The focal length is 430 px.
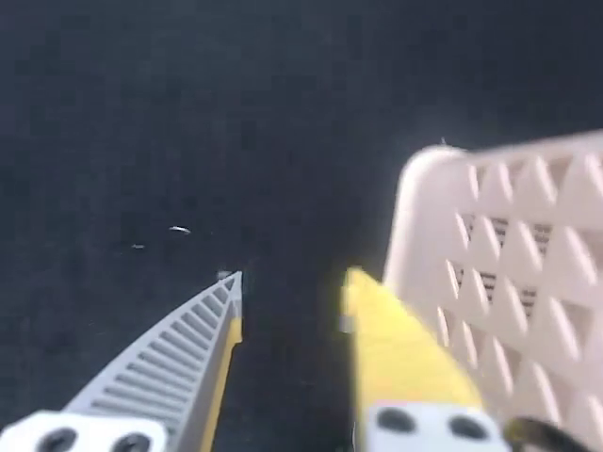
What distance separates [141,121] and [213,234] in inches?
2.12

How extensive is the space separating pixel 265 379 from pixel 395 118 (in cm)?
12.3

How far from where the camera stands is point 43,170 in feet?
0.572

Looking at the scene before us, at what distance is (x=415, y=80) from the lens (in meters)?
0.175

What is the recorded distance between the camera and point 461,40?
0.569ft

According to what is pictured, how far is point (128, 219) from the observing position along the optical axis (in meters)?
0.177

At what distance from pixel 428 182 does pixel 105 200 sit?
13.3 cm

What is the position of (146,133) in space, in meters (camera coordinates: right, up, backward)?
(-0.059, 0.035, -0.174)

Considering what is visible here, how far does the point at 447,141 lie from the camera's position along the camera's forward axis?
0.582 ft

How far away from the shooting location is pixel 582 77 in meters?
0.176

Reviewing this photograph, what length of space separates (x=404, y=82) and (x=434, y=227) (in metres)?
0.061

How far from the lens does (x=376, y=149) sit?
177 millimetres

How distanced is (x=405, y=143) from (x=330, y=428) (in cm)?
12.6

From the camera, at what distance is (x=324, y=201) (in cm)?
17.8

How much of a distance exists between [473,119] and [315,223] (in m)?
0.078

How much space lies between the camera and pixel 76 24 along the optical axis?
169 mm

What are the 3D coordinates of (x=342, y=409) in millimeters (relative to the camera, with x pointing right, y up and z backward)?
(22, -81, -185)

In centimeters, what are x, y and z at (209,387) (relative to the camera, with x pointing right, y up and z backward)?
(-1.8, -3.6, -9.4)
